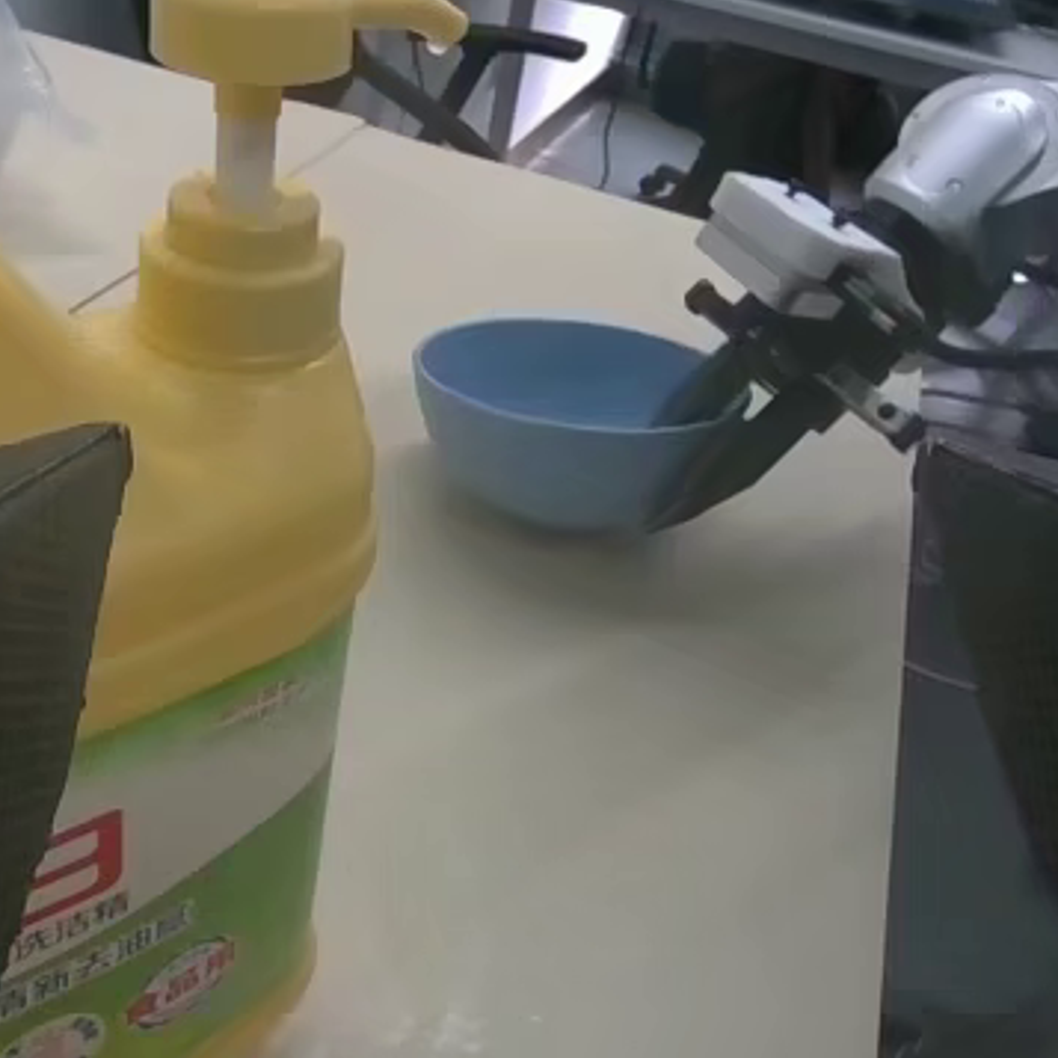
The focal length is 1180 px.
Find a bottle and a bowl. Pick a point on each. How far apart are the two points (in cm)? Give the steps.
Bottle: pixel (241, 366), depth: about 16.5 cm
Bowl: pixel (523, 448), depth: about 39.6 cm
Difference across the image: about 5.9 cm
Depth difference = 39.6 - 16.5 = 23.1 cm
Straight-line distance = sqrt(difference across the image^2 + depth difference^2) = sqrt(5.9^2 + 23.1^2) = 23.8 cm
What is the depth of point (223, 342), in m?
0.16
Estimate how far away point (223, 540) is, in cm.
16.0
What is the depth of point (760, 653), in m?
0.39
